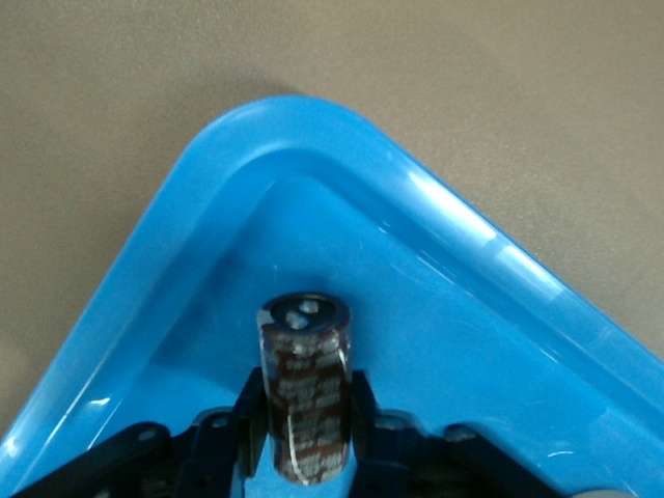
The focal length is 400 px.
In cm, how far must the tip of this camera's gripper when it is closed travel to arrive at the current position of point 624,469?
15.3

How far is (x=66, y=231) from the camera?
0.463 ft

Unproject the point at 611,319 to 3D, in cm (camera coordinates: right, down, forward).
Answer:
(11.4, 2.7, 16.4)

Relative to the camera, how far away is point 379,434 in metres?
0.112

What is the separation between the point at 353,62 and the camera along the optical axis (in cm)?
12.9

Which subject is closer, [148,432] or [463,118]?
[148,432]

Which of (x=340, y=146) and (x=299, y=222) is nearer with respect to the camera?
(x=340, y=146)

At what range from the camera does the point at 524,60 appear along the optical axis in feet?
0.430

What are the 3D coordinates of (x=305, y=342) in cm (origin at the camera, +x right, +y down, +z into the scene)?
(-0.8, 2.5, 11.4)

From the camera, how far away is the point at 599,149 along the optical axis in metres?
0.142

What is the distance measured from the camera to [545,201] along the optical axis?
0.147 metres

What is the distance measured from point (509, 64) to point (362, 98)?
5.0cm

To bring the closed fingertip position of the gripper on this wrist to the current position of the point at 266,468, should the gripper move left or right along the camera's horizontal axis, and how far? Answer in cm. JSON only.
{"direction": "left", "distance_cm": 2.0}

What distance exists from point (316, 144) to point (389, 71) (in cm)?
4.5

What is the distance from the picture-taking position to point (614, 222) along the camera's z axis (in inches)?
5.93

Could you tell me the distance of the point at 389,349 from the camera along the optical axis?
0.161 m

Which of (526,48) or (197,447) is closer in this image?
(197,447)

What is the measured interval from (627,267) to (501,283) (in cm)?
7.2

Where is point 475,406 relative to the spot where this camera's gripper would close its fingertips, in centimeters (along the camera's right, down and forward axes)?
(7.1, 0.4, 0.8)

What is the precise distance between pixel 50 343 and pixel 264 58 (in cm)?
13.3

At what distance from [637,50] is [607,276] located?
0.081 meters

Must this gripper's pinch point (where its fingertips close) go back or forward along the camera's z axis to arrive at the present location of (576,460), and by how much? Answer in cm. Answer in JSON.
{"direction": "forward", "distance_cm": 2.0}

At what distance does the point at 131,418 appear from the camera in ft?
0.533

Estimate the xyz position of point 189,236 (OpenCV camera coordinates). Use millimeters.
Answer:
(-41, -5, 113)

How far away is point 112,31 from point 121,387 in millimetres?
124
